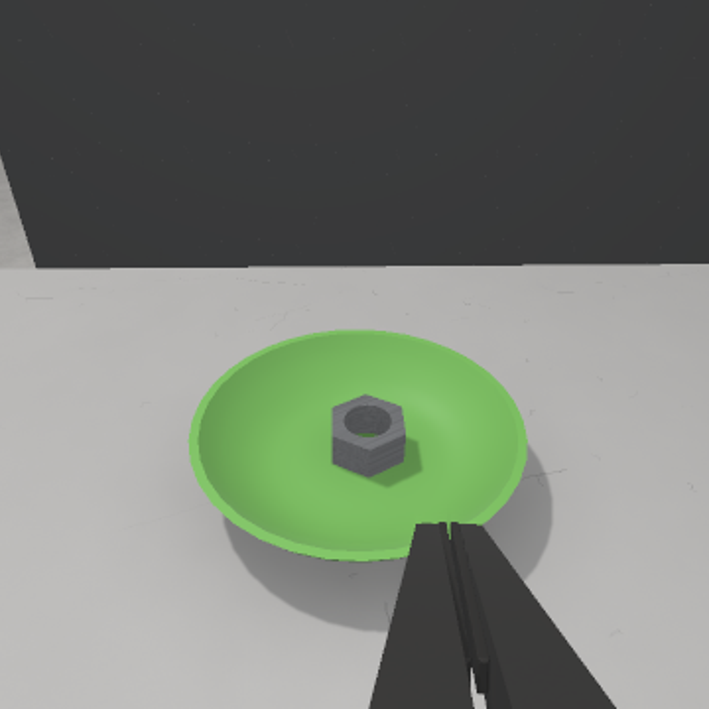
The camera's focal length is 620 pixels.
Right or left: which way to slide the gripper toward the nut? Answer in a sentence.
The answer is left.
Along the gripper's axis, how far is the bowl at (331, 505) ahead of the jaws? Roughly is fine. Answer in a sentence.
It's 82 mm.
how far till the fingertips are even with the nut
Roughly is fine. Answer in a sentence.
The nut is 112 mm ahead.
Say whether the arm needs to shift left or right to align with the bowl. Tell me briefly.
Should be left.
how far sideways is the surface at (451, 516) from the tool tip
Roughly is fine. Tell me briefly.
Should be 7 mm right.
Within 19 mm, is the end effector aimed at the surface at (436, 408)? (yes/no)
yes
